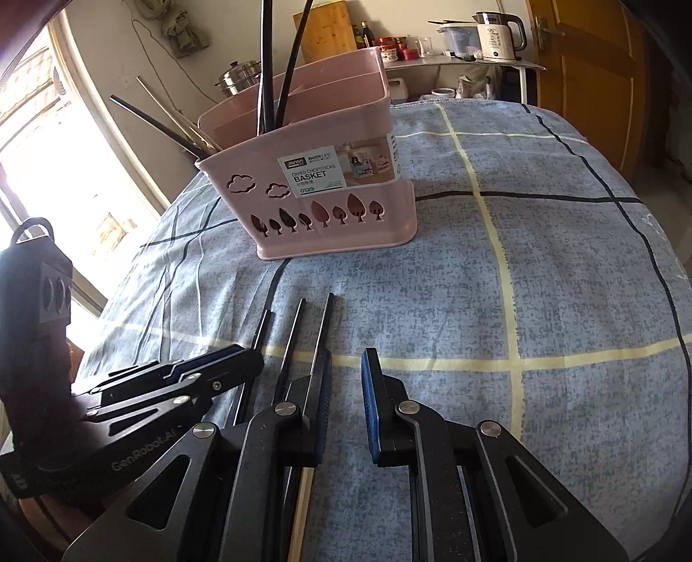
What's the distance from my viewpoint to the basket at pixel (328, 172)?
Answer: About 0.161 m from the camera.
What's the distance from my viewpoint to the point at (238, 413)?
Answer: About 0.151 m from the camera.
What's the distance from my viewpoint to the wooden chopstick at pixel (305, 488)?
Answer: About 0.113 m from the camera.
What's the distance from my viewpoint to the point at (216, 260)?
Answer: About 0.257 m from the camera.
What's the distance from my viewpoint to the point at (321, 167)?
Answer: About 0.157 m from the camera.
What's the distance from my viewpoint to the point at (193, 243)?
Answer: About 0.298 m from the camera.
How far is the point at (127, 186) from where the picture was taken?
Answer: 1.033 m.
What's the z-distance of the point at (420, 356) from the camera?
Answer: 0.142 m from the camera.
